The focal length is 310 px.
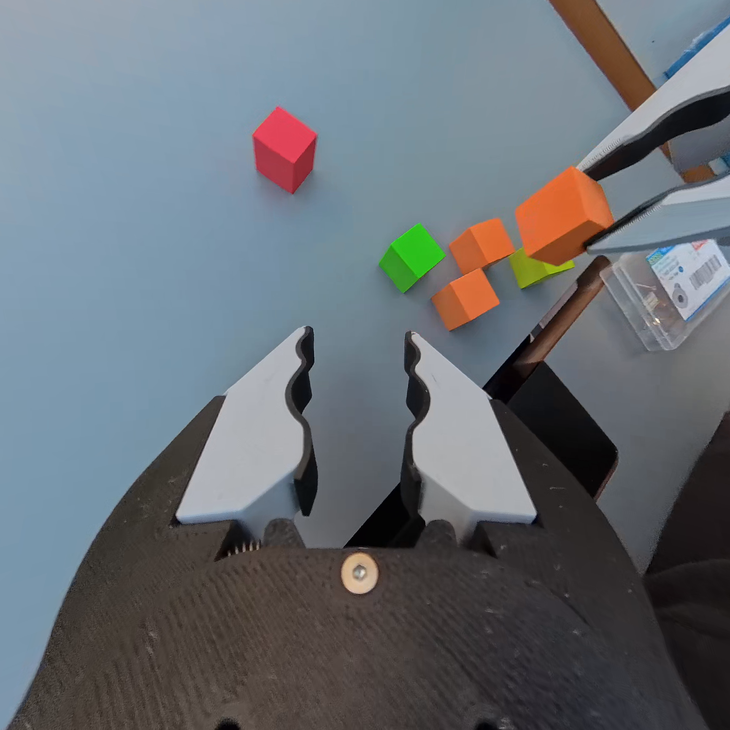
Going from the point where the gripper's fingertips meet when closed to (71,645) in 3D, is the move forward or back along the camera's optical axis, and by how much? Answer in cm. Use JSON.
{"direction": "back", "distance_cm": 10.7}

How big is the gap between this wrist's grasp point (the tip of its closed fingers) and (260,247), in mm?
85

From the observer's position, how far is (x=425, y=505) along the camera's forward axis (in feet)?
0.239

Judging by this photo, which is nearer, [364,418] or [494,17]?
[364,418]

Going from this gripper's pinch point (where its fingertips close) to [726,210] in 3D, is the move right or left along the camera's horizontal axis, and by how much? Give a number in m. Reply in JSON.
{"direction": "right", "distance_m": 0.119}

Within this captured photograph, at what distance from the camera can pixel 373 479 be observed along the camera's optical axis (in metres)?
0.176

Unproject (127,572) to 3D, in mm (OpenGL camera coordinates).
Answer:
(-42, -36, -54)

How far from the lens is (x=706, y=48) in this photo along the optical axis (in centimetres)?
10.6

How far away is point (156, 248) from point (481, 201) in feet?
0.716

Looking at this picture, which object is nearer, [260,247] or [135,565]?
[135,565]

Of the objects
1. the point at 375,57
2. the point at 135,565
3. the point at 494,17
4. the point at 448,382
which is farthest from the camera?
the point at 494,17

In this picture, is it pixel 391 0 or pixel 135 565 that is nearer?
pixel 135 565

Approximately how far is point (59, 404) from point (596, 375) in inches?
13.07

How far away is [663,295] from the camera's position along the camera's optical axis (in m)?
0.244

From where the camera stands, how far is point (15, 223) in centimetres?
14.7

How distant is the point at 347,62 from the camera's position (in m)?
0.215

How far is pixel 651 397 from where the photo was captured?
0.247 m

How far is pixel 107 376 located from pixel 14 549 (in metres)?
0.078

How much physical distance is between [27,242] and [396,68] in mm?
258

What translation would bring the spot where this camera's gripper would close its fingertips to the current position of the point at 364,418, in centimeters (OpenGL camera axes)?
(0.0, -4.6, -2.8)

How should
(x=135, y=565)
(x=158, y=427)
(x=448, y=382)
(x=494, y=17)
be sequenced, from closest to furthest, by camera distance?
1. (x=135, y=565)
2. (x=448, y=382)
3. (x=158, y=427)
4. (x=494, y=17)

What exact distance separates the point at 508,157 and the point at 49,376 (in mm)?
328

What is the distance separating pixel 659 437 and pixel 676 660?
14.3 cm

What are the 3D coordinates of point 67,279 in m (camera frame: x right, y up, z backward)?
(-0.145, 0.042, -0.149)

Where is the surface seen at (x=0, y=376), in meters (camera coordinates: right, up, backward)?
(-0.163, -0.005, -0.137)

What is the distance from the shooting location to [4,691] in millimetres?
122

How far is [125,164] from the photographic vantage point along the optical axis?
0.541ft
